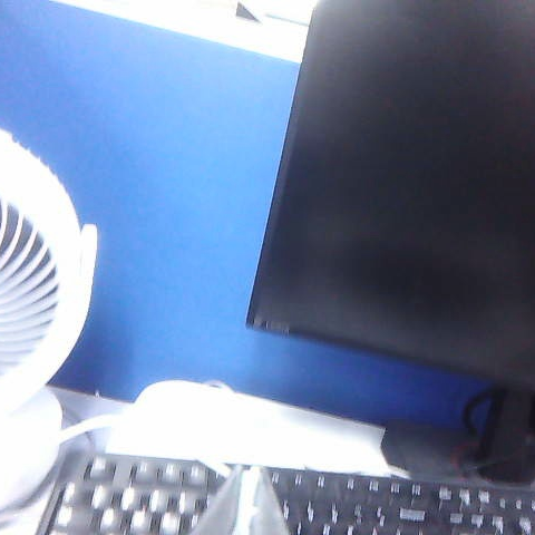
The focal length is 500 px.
### Tell me if the keyboard @ <109, 495> is further right than the fingers.
No.

